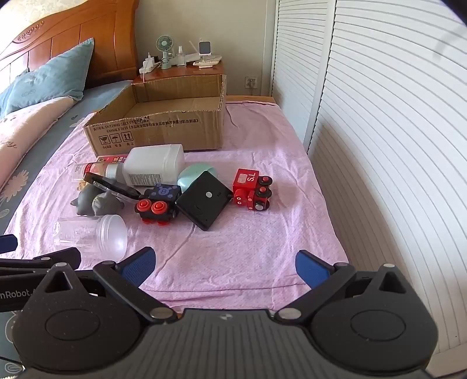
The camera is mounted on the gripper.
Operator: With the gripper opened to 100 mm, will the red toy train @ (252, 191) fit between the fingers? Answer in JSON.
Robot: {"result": true}
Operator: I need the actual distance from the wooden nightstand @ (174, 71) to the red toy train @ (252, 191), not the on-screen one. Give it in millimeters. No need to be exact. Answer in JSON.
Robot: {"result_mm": 1013}
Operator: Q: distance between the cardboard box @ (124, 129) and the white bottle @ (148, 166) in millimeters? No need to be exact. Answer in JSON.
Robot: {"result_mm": 102}
